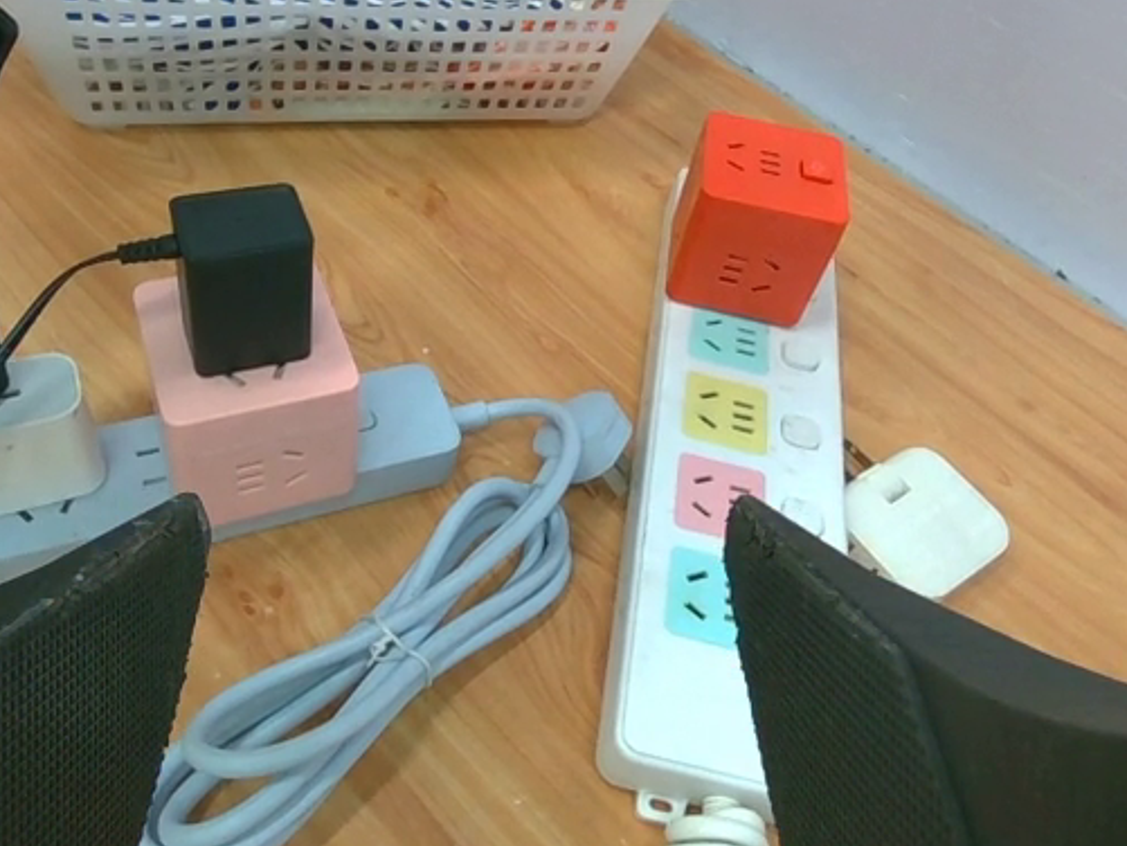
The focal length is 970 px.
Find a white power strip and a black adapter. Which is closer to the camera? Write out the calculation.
White power strip: at (738, 419), depth ≈ 38.3 cm
Black adapter: at (241, 230), depth ≈ 25.6 cm
Comparison: 25.6 < 38.3
Answer: black adapter
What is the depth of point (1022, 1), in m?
0.497
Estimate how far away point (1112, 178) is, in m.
0.506
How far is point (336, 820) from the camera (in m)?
0.296
